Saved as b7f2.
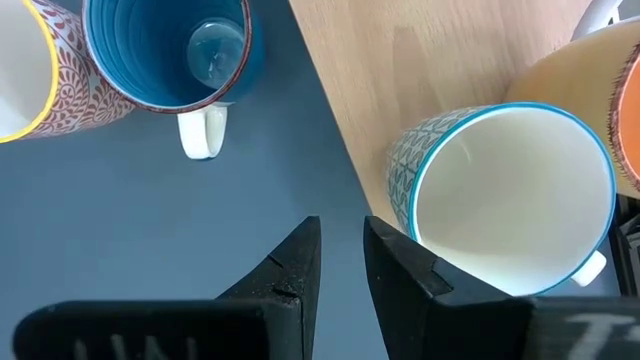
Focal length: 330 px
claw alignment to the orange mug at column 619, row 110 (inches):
right by 4.3; up by 1.5
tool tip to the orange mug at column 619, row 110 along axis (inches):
1.4
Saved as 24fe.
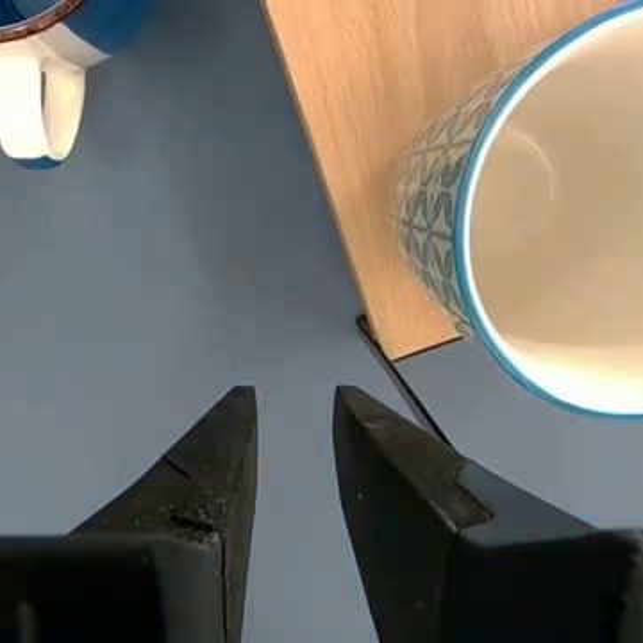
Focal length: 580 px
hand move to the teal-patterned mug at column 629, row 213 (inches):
right by 4.0; up by 1.0; forward by 3.1
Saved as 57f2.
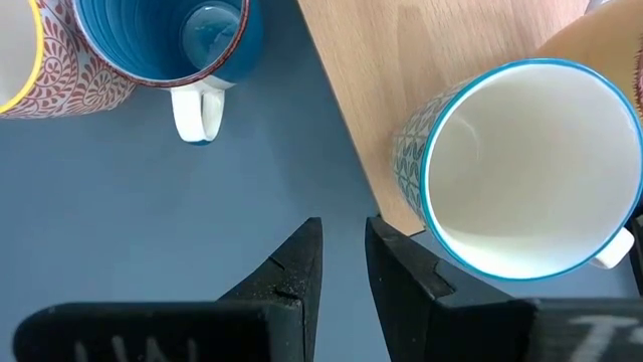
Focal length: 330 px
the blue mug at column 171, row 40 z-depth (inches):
9.3
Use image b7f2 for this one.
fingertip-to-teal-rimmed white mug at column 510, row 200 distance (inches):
4.9
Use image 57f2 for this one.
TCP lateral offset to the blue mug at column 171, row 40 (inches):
left by 4.8
